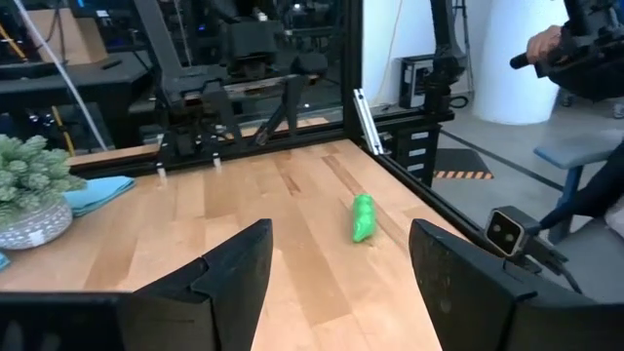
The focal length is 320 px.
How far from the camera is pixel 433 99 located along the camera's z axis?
0.781 metres

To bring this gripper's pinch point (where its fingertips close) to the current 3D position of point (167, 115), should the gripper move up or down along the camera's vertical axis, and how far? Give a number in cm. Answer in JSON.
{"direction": "up", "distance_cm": 13.8}

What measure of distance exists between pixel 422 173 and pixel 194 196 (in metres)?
0.570

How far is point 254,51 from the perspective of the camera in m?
0.341

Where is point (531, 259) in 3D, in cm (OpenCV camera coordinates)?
(24.8, 9.3, 35.8)

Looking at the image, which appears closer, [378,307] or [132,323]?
[132,323]

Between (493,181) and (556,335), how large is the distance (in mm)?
2382

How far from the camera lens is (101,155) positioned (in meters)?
0.693

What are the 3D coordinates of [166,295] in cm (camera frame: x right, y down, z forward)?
(-2.7, 2.1, 5.7)

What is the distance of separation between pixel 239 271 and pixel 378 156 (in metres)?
0.588

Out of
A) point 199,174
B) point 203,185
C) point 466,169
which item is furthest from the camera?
point 466,169

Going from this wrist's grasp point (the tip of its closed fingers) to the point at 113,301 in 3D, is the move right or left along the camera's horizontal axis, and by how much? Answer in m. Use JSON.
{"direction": "left", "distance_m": 0.033}

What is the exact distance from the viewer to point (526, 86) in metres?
2.859

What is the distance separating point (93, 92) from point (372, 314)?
896 mm

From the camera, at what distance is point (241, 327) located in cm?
7.4

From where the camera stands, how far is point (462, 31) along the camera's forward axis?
11.096 ft

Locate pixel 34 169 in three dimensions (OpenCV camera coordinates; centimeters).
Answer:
(-37.1, -1.2, 41.3)

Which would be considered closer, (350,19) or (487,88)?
(350,19)

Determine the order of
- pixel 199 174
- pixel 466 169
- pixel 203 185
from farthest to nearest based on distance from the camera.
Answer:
pixel 466 169, pixel 199 174, pixel 203 185

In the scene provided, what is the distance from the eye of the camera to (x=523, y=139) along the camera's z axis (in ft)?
8.889

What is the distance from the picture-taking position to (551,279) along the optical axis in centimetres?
33.8

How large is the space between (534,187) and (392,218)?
6.689ft

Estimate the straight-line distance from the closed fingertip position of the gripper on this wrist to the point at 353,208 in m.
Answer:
0.377

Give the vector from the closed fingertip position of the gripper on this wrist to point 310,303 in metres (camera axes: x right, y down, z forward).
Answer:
(-0.015, 0.114, 0.225)

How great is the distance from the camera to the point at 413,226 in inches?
4.04

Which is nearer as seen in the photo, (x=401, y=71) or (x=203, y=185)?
(x=203, y=185)

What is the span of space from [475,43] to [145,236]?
141.96 inches
